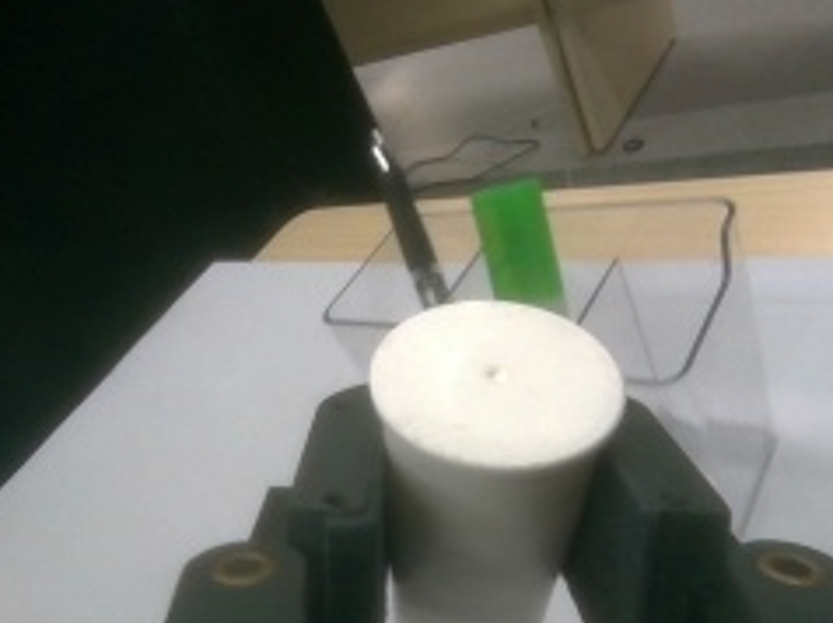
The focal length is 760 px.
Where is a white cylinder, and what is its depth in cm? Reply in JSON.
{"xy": [495, 379], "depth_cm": 8.6}
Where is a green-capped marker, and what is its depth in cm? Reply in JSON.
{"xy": [516, 232], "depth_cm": 25.4}
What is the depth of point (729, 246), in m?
0.218
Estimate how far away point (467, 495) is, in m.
0.079
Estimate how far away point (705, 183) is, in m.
0.448
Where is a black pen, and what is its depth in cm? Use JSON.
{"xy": [418, 250], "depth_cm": 28.8}
